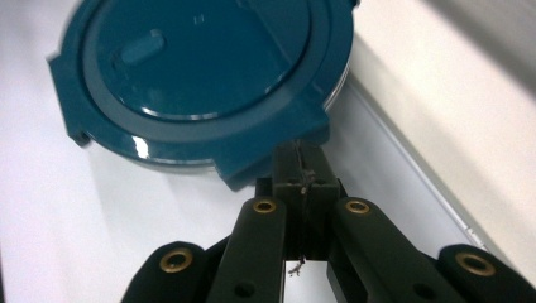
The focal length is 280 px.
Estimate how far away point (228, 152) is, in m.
0.104
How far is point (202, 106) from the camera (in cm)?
11.7
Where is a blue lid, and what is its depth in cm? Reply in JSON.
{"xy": [196, 80], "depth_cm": 12.5}
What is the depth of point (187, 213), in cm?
17.0
